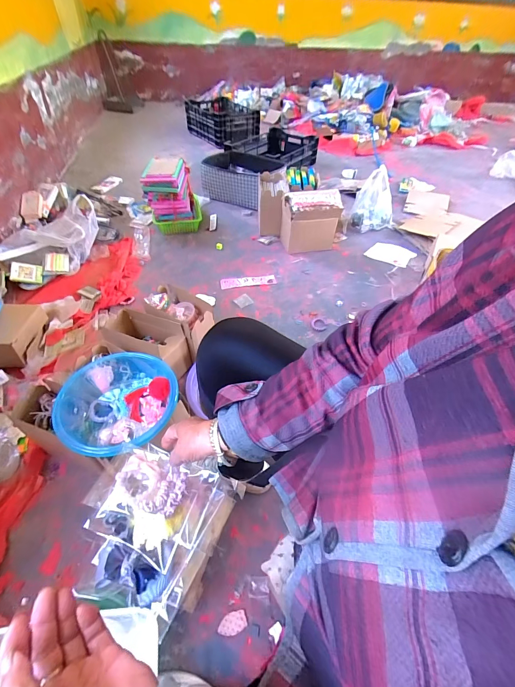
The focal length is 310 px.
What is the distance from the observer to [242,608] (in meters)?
0.597

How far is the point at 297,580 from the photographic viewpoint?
30.0 centimetres

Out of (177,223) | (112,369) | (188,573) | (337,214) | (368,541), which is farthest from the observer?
(177,223)

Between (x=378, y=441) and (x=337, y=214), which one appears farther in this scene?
(x=337, y=214)

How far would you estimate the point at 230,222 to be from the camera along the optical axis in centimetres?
174.3

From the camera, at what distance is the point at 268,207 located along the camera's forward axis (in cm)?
147.3

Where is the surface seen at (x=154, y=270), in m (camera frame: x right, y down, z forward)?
(-0.468, -0.329, 1.388)

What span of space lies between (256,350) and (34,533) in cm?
65.8

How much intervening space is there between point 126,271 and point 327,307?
34.38 inches

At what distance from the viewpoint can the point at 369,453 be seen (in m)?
0.225

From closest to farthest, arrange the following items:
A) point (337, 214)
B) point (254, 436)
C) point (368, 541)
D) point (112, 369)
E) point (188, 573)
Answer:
1. point (368, 541)
2. point (254, 436)
3. point (188, 573)
4. point (112, 369)
5. point (337, 214)

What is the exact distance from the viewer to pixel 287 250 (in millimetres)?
1512

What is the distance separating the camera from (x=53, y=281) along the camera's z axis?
127.7cm

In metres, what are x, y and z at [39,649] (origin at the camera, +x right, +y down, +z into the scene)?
(-0.164, 0.229, 0.230)

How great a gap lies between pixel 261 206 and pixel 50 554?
1453 millimetres

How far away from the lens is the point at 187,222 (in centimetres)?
155.3

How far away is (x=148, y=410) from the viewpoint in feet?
2.066

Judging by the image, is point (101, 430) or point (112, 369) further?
point (112, 369)

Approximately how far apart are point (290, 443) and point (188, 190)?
1684mm

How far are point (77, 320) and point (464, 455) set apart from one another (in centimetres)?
122.2

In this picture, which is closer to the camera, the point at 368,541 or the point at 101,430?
the point at 368,541

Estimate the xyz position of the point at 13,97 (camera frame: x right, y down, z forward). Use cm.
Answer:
(-129.8, -130.4, 163.1)
